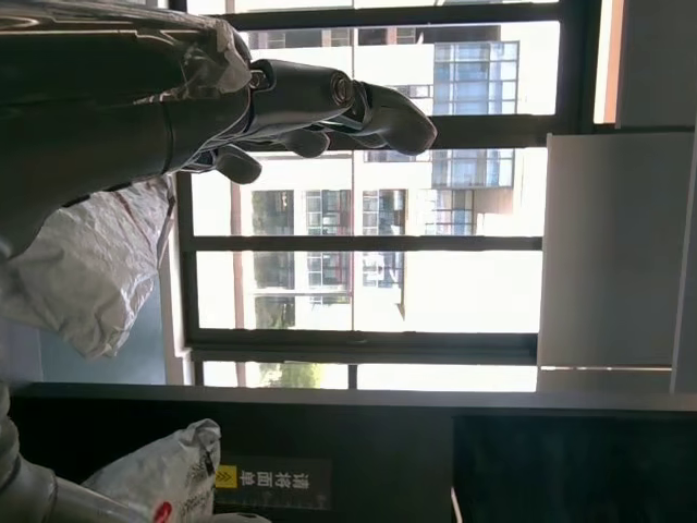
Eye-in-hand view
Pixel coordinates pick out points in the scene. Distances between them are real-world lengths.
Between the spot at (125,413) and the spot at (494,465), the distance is 30.2 centimetres.
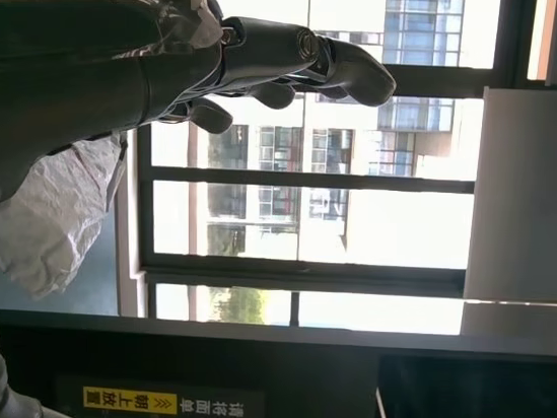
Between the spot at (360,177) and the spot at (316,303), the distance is 63.8 centimetres.
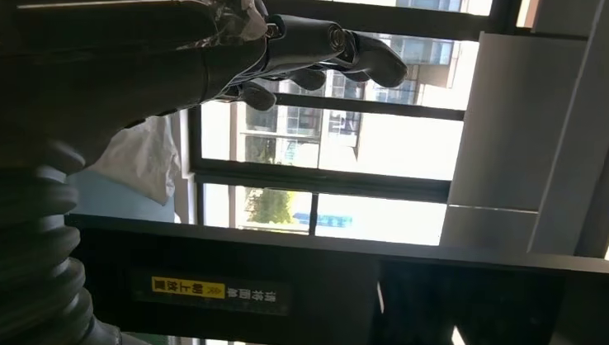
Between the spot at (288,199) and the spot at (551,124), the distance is 146.0 centimetres.
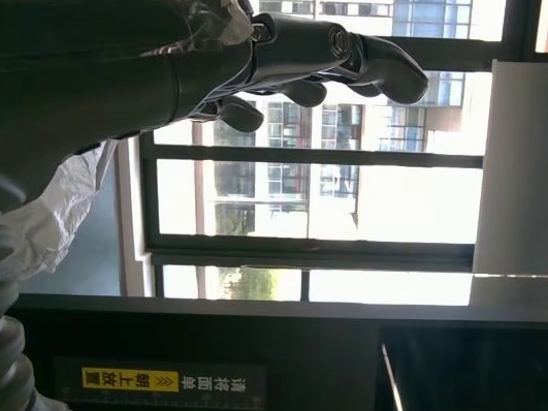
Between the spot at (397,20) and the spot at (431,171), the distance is 68.3 centimetres.
